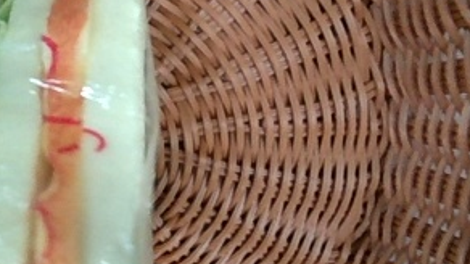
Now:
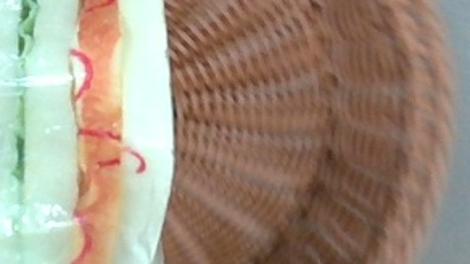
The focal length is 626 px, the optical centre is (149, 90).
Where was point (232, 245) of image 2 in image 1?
out of view
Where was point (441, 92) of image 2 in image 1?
out of view
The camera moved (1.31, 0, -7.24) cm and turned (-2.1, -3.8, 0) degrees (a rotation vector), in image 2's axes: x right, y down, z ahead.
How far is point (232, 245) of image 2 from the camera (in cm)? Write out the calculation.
In image 1: out of view, so can't triangulate
Estimated depth ≈ 31.4 cm
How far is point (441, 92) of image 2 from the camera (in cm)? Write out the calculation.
In image 1: out of view, so can't triangulate
Estimated depth ≈ 23.7 cm
